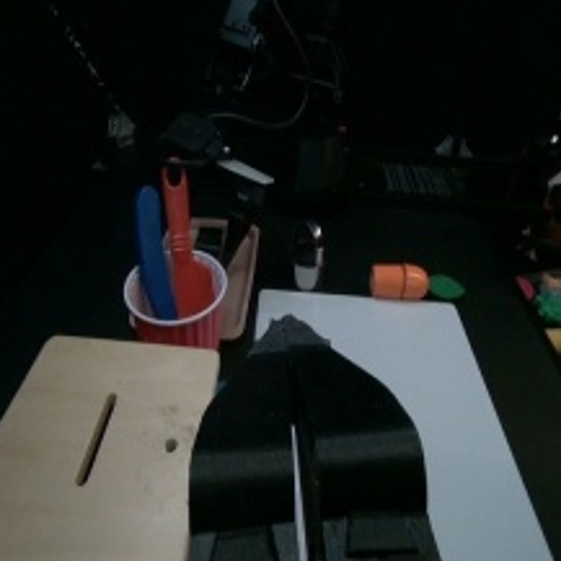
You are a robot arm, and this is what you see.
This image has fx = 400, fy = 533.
Operator: What depth would a depth sensor at the camera report for the point at <386, 308> (cm)?
Robot: Its depth is about 52.5 centimeters.
Operator: Can you tell me whether the point at <355, 272> or the point at <19, 440> is closer to the camera?
Robot: The point at <19, 440>, it seems.
Operator: I need to know which is nearer the camera, the point at <166, 280> or the point at <456, 350>.
Robot: The point at <166, 280> is closest.
Operator: Could you estimate how far the point at <523, 373> is from the camera (cm)?
Robot: It's roughly 46.5 centimeters from the lens.
Operator: Guess how far the point at <308, 249> is from the lens. Report lengths in cm.
Robot: The camera is 52.2 centimeters from the point at <308, 249>.
Operator: Please give distance of the point at <456, 350> from the point at <308, 249>. Report lengths in cm.
Robot: About 20.2 centimeters, straight-line.
